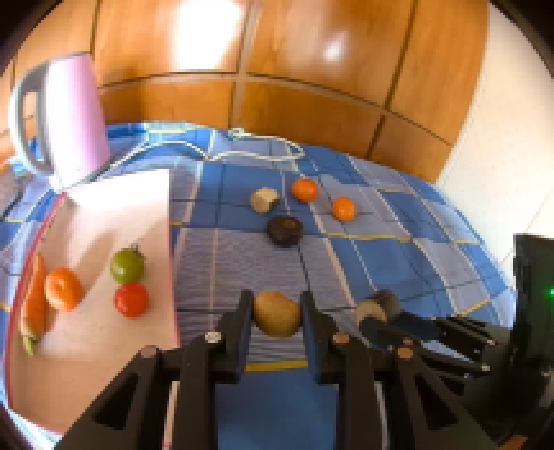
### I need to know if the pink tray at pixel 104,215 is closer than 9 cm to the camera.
no

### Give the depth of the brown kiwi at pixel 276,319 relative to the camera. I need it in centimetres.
I'd estimate 10.2 cm.

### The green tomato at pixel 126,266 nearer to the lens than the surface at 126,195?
yes

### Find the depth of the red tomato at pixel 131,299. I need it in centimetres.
That's 13.2 cm.

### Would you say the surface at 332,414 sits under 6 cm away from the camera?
no

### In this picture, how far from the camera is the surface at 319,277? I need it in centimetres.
22.0 cm or so.

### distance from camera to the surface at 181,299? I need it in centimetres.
The surface at 181,299 sits about 16.7 cm away.

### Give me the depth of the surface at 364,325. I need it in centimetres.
Depth: 15.2 cm.

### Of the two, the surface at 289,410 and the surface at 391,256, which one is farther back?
Probably the surface at 391,256.

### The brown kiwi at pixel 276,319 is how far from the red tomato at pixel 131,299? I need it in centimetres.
11.6 cm or so.

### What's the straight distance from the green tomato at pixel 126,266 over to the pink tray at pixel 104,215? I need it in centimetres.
The distance is about 13.3 cm.

